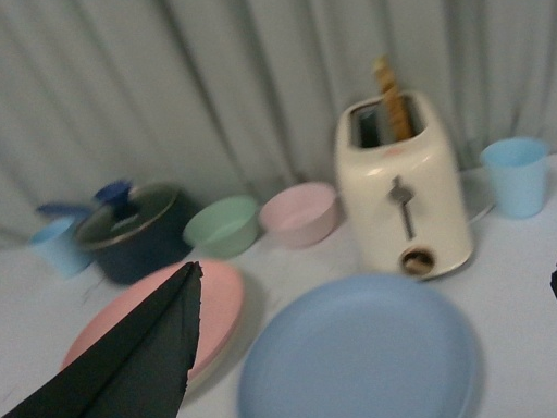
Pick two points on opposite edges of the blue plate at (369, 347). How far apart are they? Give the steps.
Real size: about 22.8 cm
Edge pixels: (250, 349), (474, 349)
Size in the image = 474 - 250 = 224 px
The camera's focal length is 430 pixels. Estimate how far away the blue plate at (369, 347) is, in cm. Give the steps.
Distance = focal length * real size / size in the image = 430 * 22.8 / 224 = 43.8 cm
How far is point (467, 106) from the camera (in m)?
0.61
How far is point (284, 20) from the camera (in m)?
0.56
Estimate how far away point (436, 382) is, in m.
0.39
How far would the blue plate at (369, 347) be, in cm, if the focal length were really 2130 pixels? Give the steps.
Distance = focal length * real size / size in the image = 2130 * 22.8 / 224 = 216.8 cm
